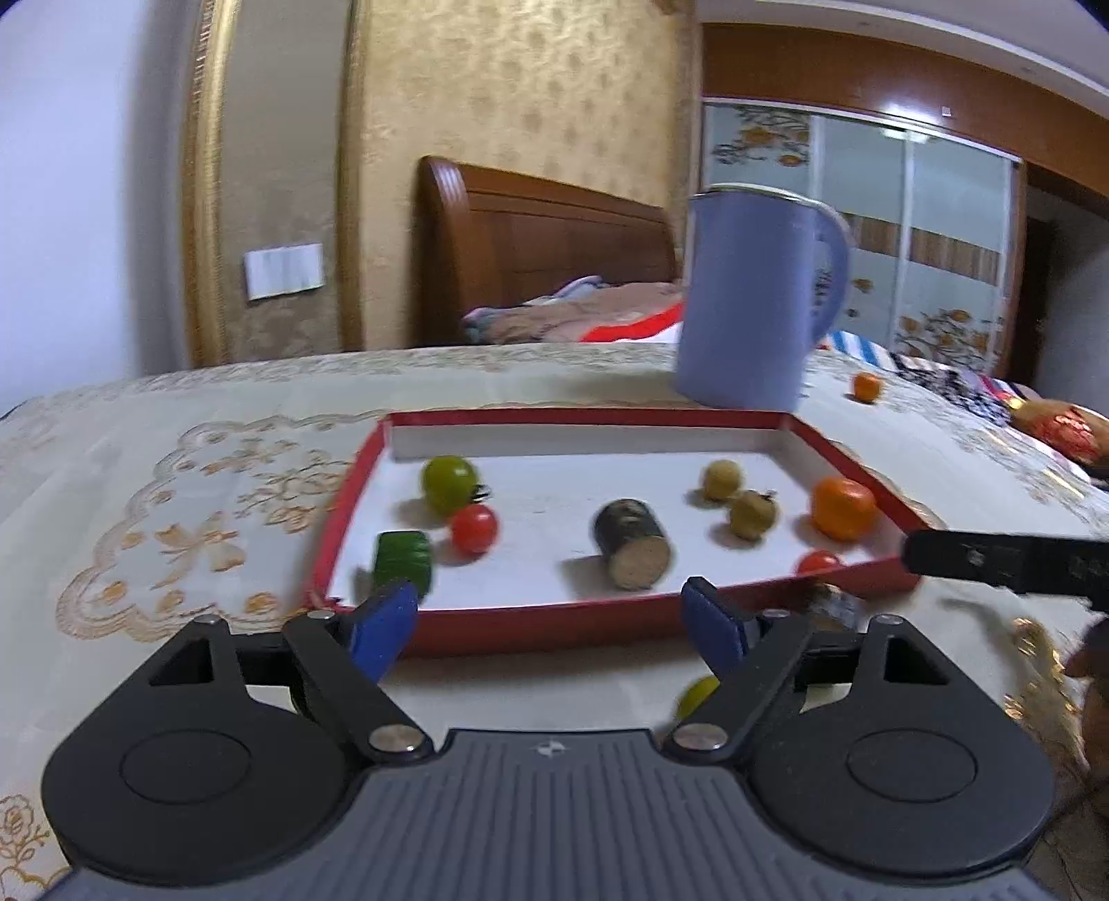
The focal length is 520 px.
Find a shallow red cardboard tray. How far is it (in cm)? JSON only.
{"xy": [625, 617], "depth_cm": 20.2}
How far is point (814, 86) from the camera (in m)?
2.525
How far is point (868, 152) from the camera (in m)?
2.566
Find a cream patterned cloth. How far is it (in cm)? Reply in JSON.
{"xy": [156, 502], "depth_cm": 28.3}
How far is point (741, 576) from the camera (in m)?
0.258
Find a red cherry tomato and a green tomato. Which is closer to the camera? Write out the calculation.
Red cherry tomato: at (475, 527), depth ≈ 25.7 cm
Green tomato: at (448, 479), depth ≈ 28.7 cm
Compare the depths: 25.7 < 28.7
Closer to the camera: red cherry tomato
